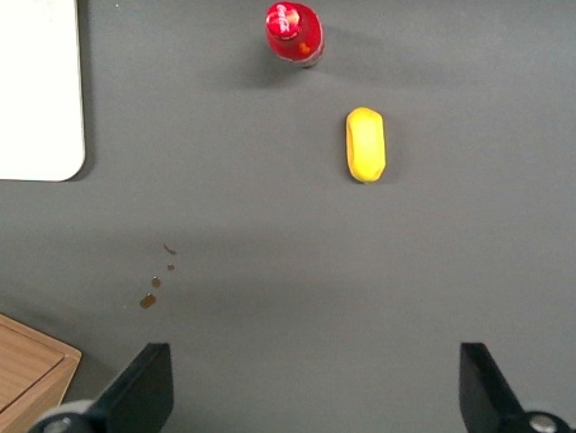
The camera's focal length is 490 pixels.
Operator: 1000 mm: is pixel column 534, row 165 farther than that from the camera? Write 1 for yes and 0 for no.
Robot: 0
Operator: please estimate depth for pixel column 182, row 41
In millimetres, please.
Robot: The scene depth at pixel column 182, row 41 is 556 mm.
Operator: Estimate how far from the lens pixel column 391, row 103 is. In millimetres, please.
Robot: In this image, the depth of pixel column 391, row 103 is roughly 546 mm.
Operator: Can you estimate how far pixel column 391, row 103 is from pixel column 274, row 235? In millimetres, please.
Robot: Taking depth into account, pixel column 274, row 235 and pixel column 391, row 103 are 208 mm apart.
